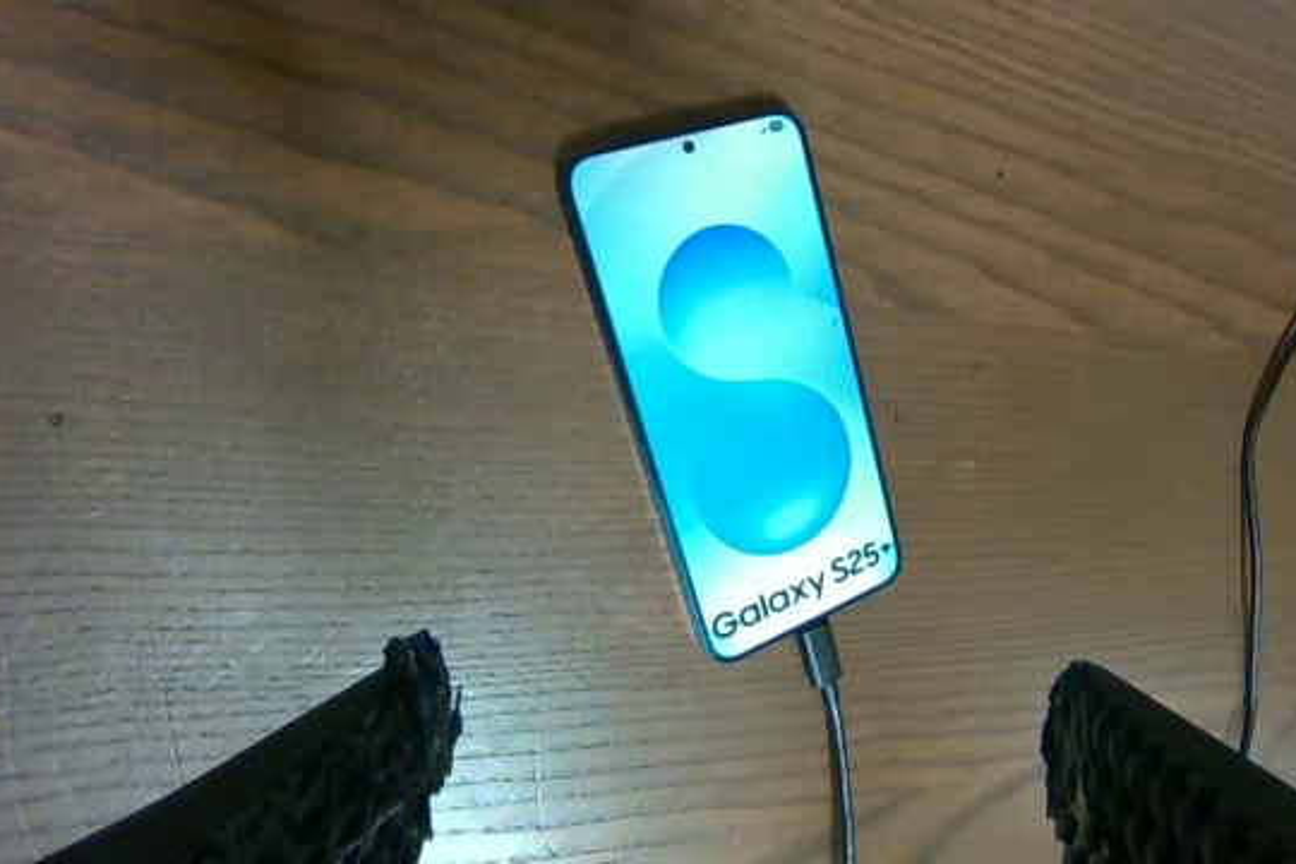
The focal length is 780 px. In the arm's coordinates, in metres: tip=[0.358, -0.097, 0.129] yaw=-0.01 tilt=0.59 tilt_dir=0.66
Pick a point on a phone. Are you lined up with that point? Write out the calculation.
Phone: pixel (692, 207)
Spot straight below the gripper: (517, 506)
Error right in the picture ≈ 0.047 m
Error up in the picture ≈ 0.083 m
Picture right, in the arm's axes = (cos(yaw), sin(yaw)) = (cos(-0.01), sin(-0.01)) = (1.000, -0.010)
Picture up, in the arm's axes = (-sin(yaw), cos(yaw)) = (0.010, 1.000)
Move = error right · picture right + error up · picture up = 0.047 · (1.000, -0.010) + 0.083 · (0.010, 1.000) = (0.048, 0.083) m
Target = tip + move = (0.358, -0.097) + (0.048, 0.083) = (0.406, -0.014) m
Distance to move = √(0.048² + 0.083²) = 0.096 m
Lined up (within 0.02 m)? 0.096 ≥ 0.02, so no
